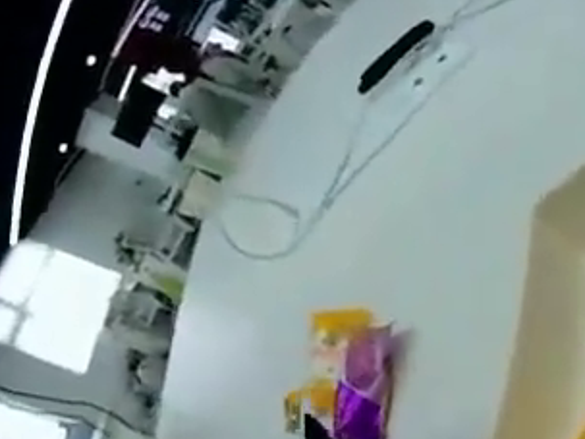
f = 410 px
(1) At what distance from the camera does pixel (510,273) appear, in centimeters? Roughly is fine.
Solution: 23 cm
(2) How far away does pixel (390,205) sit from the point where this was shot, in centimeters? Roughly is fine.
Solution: 34 cm
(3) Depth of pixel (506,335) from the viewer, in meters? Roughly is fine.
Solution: 0.20 m
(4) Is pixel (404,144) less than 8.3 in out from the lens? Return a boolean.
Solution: false
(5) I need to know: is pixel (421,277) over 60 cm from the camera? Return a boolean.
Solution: false
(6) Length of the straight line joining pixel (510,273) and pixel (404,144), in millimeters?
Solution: 218 mm
